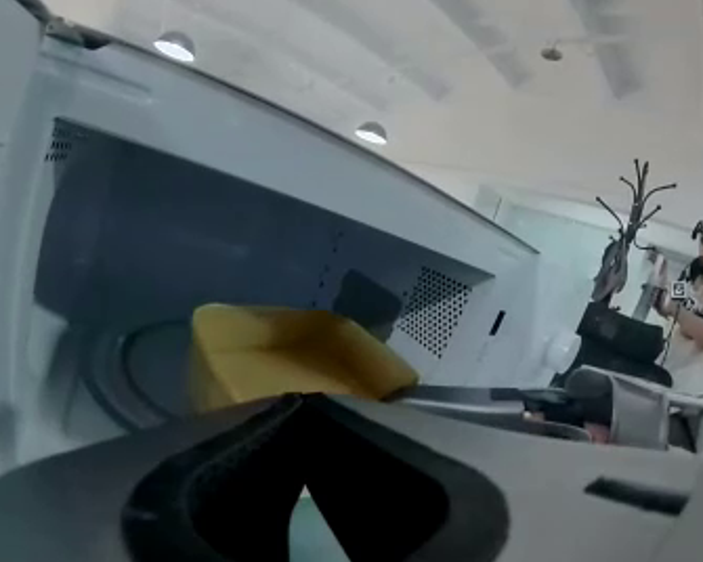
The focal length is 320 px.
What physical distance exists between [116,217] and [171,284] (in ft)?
0.352

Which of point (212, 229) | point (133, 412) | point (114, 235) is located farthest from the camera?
point (212, 229)

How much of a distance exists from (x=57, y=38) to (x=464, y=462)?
0.178 metres

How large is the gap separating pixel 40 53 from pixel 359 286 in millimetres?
346

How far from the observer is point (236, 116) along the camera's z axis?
0.350 ft

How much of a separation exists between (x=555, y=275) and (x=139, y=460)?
11.42 inches

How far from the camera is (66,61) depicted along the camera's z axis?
0.067 m

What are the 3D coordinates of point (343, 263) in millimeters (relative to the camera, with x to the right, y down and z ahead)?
(-10, -23, 412)

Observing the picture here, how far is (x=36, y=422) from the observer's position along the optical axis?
126 mm

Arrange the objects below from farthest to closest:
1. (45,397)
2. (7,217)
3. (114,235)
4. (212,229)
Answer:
(212,229) > (114,235) > (45,397) > (7,217)

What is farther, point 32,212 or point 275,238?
point 275,238

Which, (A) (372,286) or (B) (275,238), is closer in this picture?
(A) (372,286)

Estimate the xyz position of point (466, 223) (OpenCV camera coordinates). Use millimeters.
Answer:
(75, -36, 200)

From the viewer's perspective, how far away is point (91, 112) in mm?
79

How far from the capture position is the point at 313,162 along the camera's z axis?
0.131 metres

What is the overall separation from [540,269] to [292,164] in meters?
0.229

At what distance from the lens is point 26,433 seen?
0.382 ft

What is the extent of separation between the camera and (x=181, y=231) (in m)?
0.351

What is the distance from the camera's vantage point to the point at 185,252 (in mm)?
361

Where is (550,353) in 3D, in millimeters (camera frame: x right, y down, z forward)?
(176, 66, 265)

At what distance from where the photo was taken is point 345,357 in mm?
273

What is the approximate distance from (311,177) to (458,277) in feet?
0.588

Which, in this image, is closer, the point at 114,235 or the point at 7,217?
the point at 7,217
